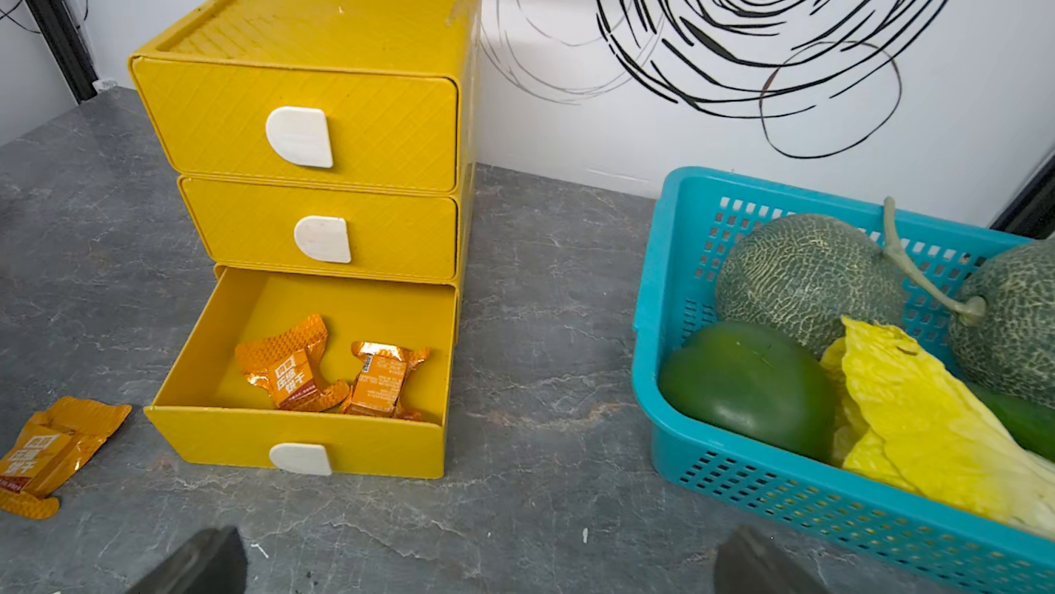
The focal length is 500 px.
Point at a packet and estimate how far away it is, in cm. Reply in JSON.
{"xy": [65, 432], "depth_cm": 35.1}
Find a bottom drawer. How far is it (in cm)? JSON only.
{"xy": [213, 416], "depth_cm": 30.4}
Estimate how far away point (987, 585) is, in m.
0.283
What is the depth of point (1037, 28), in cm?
42.9
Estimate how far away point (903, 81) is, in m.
0.479
